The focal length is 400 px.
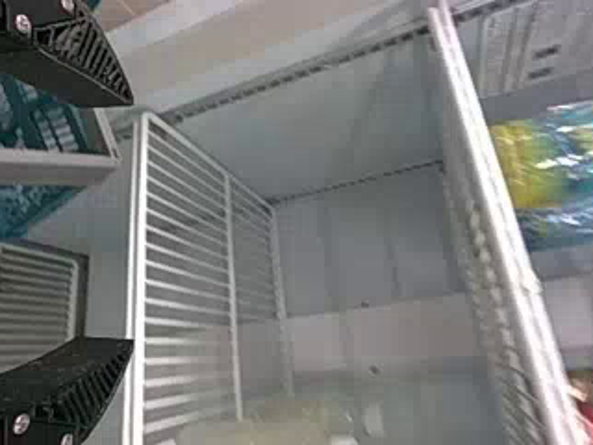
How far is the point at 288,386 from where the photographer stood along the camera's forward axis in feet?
1.971

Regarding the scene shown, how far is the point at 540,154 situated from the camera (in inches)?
10.53

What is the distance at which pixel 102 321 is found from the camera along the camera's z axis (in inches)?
31.54

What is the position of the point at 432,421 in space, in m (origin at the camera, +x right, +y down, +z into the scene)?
(0.180, 0.264, 0.539)

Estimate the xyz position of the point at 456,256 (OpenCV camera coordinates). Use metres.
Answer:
(0.230, 0.049, 0.591)

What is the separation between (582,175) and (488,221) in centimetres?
7.5

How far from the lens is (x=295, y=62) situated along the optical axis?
37.0 centimetres

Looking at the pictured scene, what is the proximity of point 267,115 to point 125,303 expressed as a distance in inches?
21.55

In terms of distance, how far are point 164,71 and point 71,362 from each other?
298mm

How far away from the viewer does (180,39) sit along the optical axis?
0.333m

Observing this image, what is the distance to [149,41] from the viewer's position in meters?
0.336

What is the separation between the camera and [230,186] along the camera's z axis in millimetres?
565

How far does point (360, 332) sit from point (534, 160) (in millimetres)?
384

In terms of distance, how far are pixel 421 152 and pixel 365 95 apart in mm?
174

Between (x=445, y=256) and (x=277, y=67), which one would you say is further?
(x=445, y=256)

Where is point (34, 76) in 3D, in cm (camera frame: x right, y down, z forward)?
(-8.8, -4.9, 13.0)

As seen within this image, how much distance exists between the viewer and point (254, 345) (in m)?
0.626

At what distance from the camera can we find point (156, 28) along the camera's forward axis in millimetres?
336

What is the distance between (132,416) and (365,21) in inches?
14.44

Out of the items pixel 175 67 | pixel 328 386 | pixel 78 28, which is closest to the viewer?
pixel 78 28

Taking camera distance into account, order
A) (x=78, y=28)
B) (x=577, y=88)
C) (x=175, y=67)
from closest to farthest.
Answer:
1. (x=78, y=28)
2. (x=175, y=67)
3. (x=577, y=88)

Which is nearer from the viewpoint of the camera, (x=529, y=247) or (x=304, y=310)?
(x=529, y=247)

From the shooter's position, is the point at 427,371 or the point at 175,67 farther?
the point at 427,371
